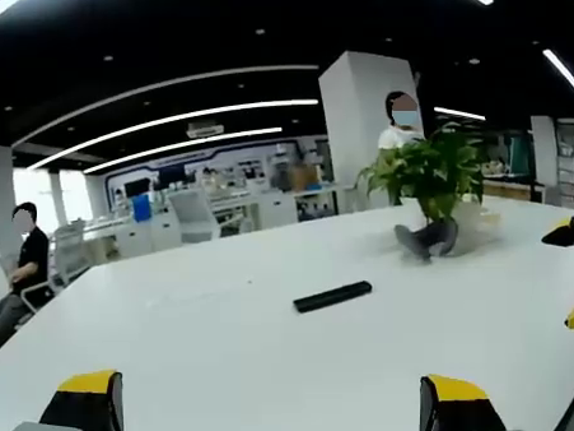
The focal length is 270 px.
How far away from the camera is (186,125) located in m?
5.117

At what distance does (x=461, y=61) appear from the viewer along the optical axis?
299.8cm

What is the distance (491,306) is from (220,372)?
42.5 centimetres

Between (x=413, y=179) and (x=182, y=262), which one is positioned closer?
(x=413, y=179)

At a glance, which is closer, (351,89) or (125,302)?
(125,302)

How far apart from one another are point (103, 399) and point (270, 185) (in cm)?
347.7

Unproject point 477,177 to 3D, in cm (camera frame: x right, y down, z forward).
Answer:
(52.5, -11.7, 60.2)

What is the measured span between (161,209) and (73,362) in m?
3.311

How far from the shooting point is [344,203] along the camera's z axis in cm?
329.8

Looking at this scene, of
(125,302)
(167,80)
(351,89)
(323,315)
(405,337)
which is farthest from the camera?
(167,80)

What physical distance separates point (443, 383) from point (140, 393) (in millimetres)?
349

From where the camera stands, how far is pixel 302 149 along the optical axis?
5.498 metres

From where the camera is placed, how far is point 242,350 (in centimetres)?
34.9

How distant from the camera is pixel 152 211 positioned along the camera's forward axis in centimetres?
319.6

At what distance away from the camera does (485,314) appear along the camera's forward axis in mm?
310

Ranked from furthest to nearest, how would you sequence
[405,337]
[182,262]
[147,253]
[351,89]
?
[351,89] → [147,253] → [182,262] → [405,337]

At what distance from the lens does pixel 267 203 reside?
108.64 inches

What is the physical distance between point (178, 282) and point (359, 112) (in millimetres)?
2767

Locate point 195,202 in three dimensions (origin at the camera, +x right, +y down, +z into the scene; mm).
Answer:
(-725, -114, 2055)

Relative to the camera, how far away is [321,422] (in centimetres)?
20.4

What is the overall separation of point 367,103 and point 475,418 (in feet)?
10.460

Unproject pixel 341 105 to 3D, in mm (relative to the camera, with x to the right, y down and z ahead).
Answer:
(685, -1381, 3121)

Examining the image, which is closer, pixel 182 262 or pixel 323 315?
pixel 323 315
